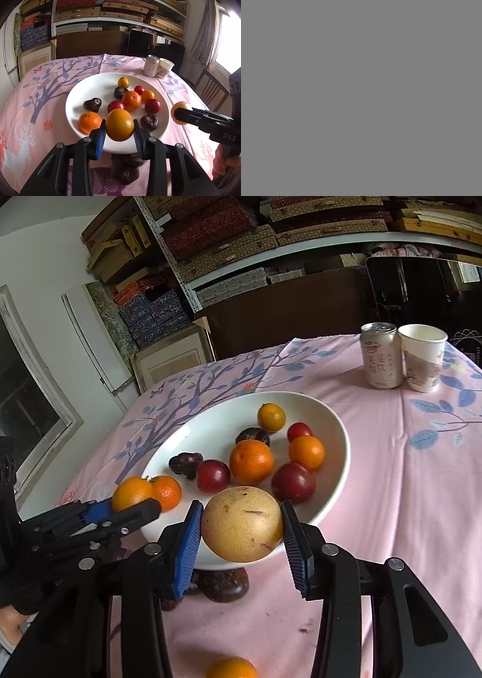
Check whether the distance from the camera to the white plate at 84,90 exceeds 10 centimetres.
Yes

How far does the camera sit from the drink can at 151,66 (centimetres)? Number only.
36.2

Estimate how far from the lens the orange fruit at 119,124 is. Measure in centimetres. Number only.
9.6

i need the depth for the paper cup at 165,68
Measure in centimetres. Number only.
36.0

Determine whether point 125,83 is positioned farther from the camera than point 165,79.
No

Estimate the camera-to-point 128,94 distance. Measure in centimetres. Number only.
21.4

